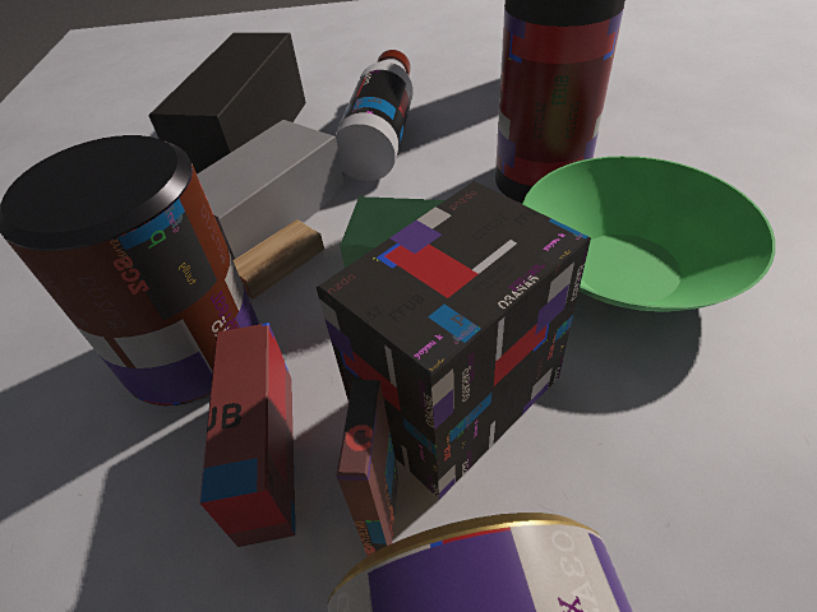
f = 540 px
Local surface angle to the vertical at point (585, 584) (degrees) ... 52
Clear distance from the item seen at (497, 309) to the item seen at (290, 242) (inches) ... 4.1
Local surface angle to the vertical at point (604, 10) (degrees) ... 0
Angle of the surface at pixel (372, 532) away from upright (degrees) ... 0
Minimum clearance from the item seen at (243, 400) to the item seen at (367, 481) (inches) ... 1.2
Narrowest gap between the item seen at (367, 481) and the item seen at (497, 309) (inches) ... 0.2
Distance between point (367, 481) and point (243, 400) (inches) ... 3.0
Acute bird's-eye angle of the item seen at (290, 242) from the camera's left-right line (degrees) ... 47
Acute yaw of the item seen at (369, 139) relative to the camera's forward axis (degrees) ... 12
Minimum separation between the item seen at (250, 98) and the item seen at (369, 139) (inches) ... 2.2
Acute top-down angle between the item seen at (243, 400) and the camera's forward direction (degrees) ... 5
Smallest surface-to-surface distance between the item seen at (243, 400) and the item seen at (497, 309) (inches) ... 1.1
